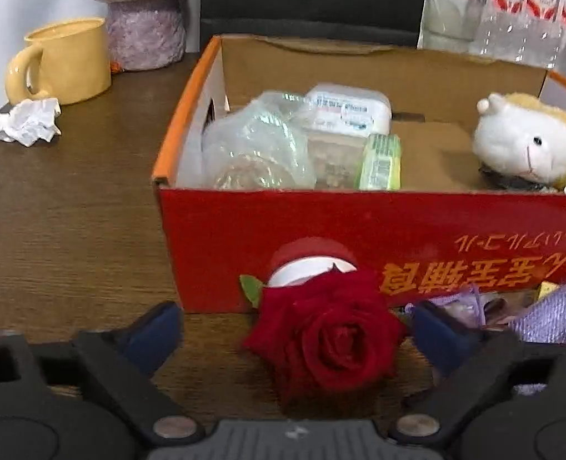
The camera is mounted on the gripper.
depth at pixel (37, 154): 11.7 in
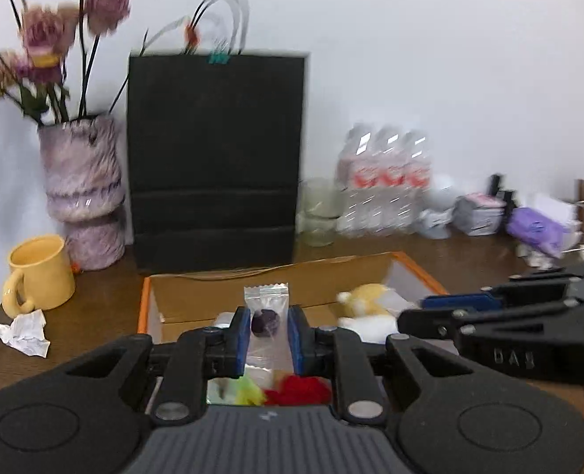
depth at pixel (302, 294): 16.5 in
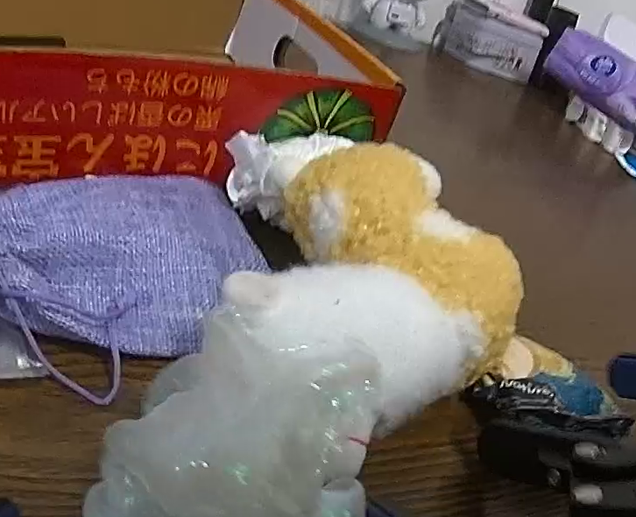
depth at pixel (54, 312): 7.3 in
